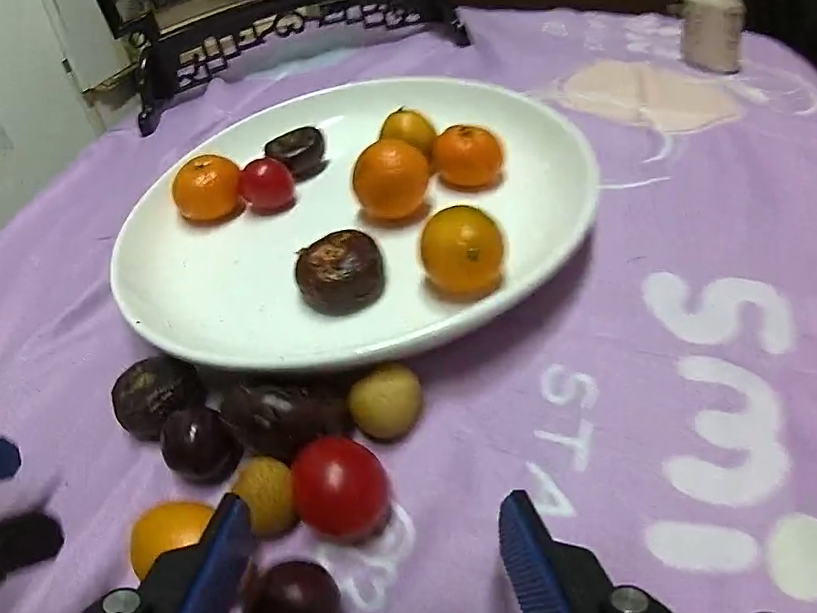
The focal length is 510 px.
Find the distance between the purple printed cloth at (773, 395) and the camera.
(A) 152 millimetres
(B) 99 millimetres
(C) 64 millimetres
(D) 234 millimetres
(A) 152 millimetres
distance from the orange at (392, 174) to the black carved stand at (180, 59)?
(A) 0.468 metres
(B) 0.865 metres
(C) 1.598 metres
(A) 0.468 metres
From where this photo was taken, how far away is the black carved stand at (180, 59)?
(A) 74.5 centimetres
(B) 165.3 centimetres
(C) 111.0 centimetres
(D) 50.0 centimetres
(D) 50.0 centimetres
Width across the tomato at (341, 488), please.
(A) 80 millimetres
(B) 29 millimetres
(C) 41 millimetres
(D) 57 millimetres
(B) 29 millimetres
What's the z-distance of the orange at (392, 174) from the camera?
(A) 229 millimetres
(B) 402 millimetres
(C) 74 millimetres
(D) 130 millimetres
(A) 229 millimetres
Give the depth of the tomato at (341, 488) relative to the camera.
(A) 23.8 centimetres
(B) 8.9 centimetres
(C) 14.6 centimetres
(C) 14.6 centimetres
